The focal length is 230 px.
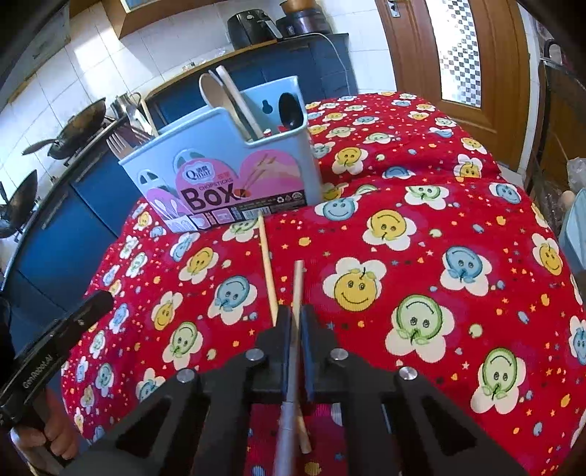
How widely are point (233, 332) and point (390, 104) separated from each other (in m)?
0.406

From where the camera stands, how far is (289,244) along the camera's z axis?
169 millimetres

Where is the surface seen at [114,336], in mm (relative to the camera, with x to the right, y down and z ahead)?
(-195, 89, 174)

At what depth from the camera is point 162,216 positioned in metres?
0.220

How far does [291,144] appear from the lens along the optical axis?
0.502 ft

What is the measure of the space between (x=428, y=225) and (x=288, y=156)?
115 mm

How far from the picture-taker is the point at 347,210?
0.558 feet

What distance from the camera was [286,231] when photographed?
179mm

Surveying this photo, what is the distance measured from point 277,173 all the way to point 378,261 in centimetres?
10.4

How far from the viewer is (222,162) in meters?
0.162

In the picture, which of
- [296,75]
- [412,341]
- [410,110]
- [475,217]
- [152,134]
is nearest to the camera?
[412,341]

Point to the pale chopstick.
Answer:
[297,289]

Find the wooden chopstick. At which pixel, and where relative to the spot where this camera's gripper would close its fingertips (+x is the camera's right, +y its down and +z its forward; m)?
[266,267], offset (-0.020, -0.027, 0.030)

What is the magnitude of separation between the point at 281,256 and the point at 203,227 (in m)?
0.109

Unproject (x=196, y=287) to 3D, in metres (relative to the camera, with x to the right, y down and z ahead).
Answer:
(-0.081, 0.028, 0.174)

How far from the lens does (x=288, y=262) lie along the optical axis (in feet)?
0.521

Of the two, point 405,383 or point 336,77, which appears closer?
point 405,383

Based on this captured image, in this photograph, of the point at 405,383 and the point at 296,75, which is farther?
the point at 296,75

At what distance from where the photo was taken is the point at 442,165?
186mm
